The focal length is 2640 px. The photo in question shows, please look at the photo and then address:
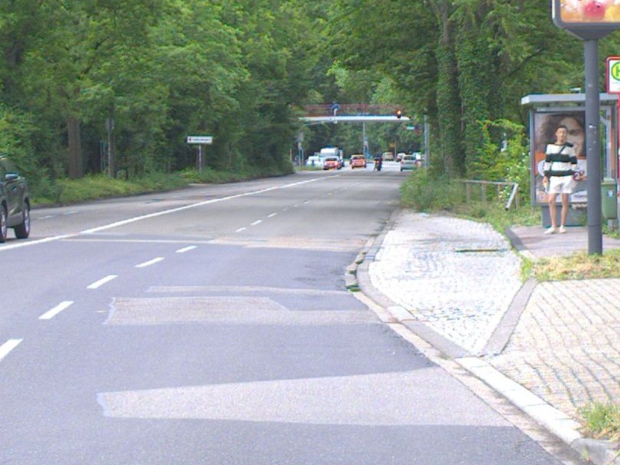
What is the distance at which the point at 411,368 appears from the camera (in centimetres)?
2028

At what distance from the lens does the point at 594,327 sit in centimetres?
2392

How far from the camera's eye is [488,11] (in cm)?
6781

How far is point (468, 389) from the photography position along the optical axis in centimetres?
1842

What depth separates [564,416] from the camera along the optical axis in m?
16.2

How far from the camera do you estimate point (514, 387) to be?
18384 millimetres

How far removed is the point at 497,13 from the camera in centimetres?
6795

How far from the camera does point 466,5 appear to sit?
70.2m

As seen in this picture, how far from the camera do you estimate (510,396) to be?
17.8 m
